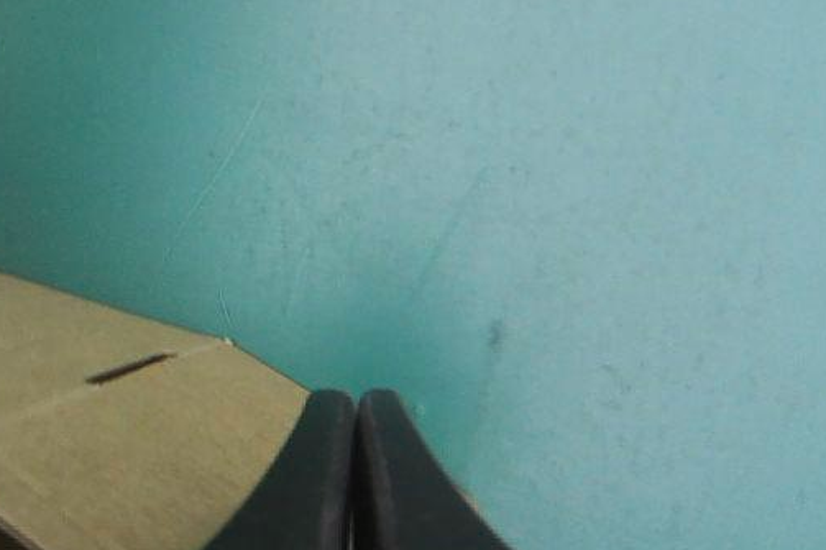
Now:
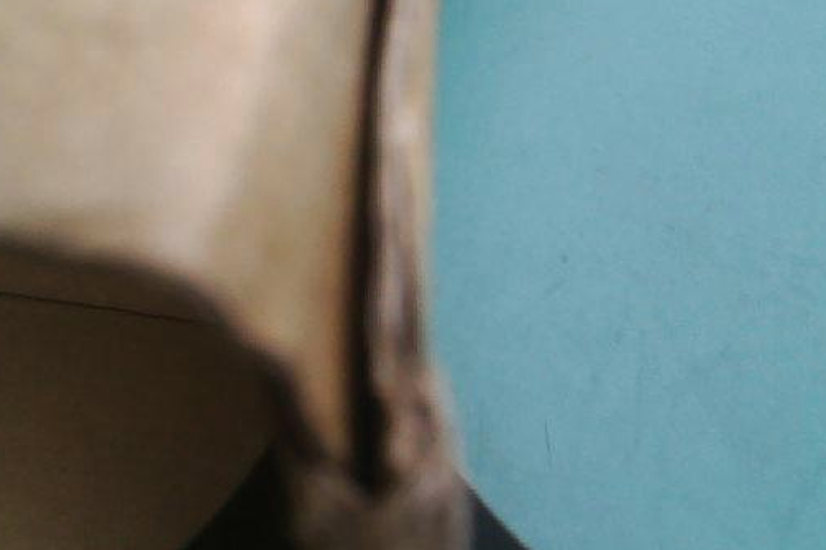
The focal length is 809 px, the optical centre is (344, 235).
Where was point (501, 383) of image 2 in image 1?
[185, 282]
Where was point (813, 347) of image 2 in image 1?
[418, 192]
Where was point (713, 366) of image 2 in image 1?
[344, 227]
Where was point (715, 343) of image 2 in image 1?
[343, 208]
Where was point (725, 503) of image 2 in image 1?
[360, 330]
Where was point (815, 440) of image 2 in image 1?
[422, 267]
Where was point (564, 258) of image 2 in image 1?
[218, 164]
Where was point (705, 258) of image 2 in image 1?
[329, 137]
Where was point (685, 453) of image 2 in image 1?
[329, 301]
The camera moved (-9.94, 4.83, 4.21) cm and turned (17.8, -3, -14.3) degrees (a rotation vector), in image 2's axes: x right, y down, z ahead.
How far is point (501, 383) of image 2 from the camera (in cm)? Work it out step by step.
Same point in image 1: (185, 282)
Lens distortion: small
Without the rotation = (185, 282) rotated by (-17.8, 3, 14.3) degrees = (181, 504)
Parallax in x = 181 − 501 = -320 px
Pixels from centre = 181 − 344 = -163 px
Depth = (focal length × move right − pixels from centre × move ahead) / parallax = (809 × (-9.94) − (-163) × 4.21) / (-320) = (-8041.46 − (-686.23)) / (-320) = -7355.23 / (-320) = 23.0 cm
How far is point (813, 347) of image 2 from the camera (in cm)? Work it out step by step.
Same point in image 1: (418, 192)
Lens distortion: small
Without the rotation = (418, 192) rotated by (-17.8, 3, 14.3) degrees = (441, 472)
Parallax in x = 441 − 813 = -372 px
Pixels from centre = 441 − 344 = 97 px
Depth = (focal length × move right − pixels from centre × move ahead) / parallax = (809 × (-9.94) − 97 × 4.21) / (-372) = (-8041.46 − 408.37) / (-372) = -8449.83 / (-372) = 22.7 cm
